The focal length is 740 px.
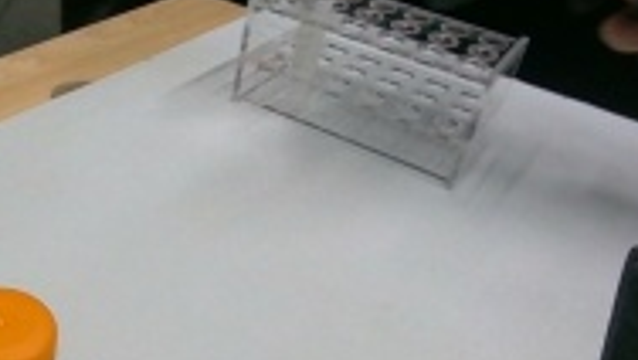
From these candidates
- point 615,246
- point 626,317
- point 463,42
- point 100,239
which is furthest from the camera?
point 463,42

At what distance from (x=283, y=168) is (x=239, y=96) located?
0.081 m

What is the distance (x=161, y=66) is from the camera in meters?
0.522

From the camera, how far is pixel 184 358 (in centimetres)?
29.5

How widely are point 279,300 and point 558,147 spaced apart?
0.902ft

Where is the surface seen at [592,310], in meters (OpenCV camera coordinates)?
(0.131, 0.065, 0.388)

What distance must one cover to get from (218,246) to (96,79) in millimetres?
228

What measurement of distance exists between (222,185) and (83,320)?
0.437 ft

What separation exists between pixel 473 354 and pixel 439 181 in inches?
5.71

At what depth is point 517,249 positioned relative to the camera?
421 millimetres

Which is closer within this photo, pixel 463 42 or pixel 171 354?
pixel 171 354

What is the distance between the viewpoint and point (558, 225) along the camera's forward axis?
451 millimetres

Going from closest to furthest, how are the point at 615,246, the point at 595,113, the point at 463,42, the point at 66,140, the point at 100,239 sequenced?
the point at 100,239, the point at 66,140, the point at 615,246, the point at 463,42, the point at 595,113

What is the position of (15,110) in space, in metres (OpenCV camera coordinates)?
(-0.201, -0.047, 0.469)

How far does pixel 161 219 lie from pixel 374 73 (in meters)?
0.162

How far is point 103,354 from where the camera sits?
286 millimetres

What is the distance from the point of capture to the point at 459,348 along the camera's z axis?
1.123ft

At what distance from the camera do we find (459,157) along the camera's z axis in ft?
1.501

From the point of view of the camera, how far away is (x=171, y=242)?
1.173 ft

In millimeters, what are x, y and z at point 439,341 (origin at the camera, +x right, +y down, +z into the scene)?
(53, 73, 343)

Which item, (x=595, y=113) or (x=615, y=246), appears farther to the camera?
(x=595, y=113)

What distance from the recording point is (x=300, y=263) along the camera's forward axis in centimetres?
36.8

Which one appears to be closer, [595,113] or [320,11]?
[320,11]
